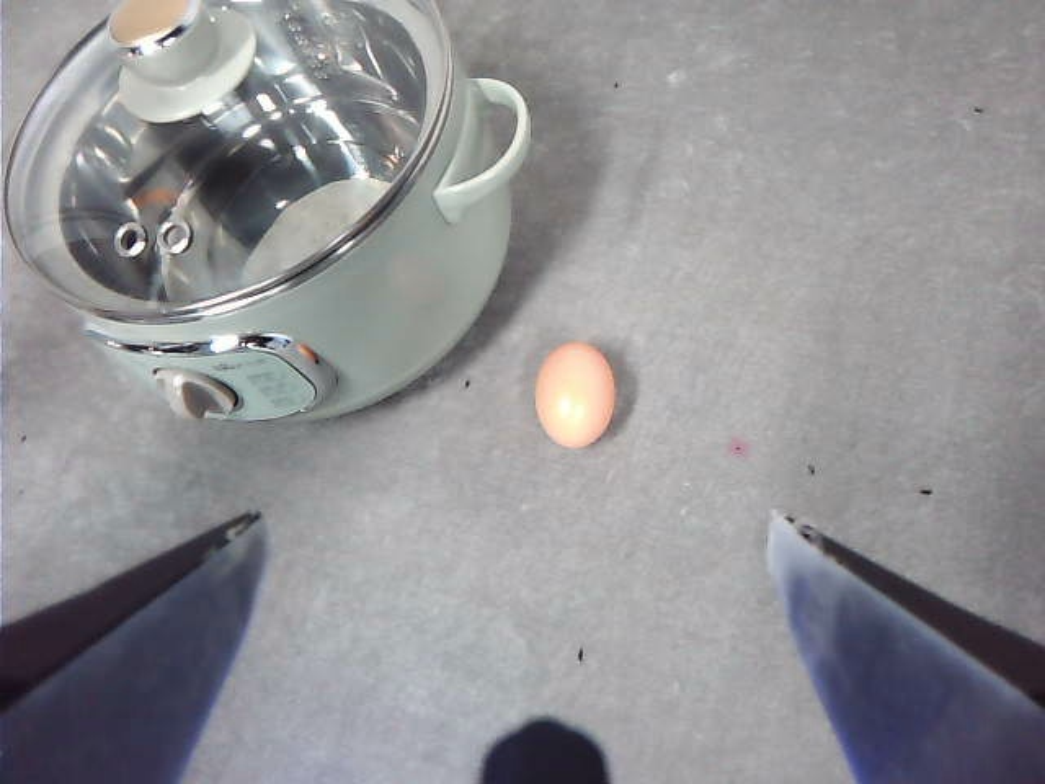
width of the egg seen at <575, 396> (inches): 1.6
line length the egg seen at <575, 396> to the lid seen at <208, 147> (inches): 10.4
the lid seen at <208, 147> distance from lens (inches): 17.2
